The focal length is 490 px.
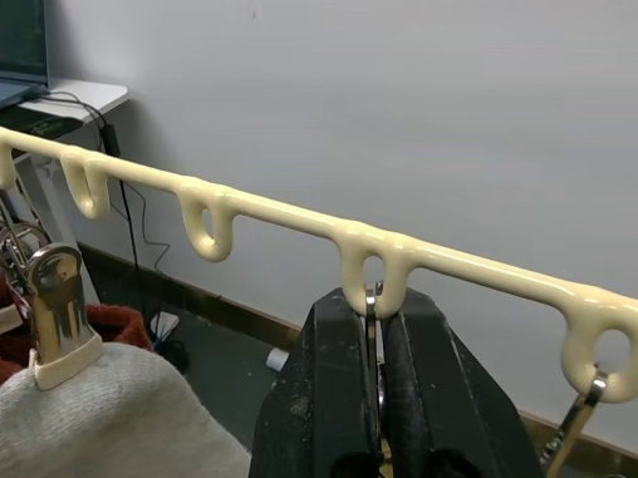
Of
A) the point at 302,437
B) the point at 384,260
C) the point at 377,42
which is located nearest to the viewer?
the point at 302,437

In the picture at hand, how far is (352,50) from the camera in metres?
0.73

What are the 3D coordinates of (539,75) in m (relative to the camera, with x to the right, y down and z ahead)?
(0.283, -0.209, 0.630)

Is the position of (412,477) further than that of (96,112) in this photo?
No

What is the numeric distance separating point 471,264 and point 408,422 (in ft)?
0.10

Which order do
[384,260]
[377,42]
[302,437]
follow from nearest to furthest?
[302,437] < [384,260] < [377,42]

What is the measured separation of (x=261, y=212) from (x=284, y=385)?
0.131ft

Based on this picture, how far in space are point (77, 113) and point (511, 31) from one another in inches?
27.91

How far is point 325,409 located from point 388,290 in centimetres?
2.9

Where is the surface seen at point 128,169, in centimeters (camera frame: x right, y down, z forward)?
(-4.1, -1.5, 10.7)

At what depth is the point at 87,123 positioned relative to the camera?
879 millimetres

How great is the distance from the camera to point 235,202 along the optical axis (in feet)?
0.33

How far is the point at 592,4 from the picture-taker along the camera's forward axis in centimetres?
56.6

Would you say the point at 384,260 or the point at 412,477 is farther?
the point at 384,260

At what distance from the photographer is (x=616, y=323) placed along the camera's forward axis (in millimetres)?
79

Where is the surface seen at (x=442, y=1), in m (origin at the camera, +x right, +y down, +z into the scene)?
(0.160, -0.306, 0.638)

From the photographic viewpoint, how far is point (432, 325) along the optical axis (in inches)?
3.15

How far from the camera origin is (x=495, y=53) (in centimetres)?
64.0

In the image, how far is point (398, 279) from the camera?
0.09 metres

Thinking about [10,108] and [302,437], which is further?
[10,108]

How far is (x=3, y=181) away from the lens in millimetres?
132

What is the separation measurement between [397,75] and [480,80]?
11.8 cm
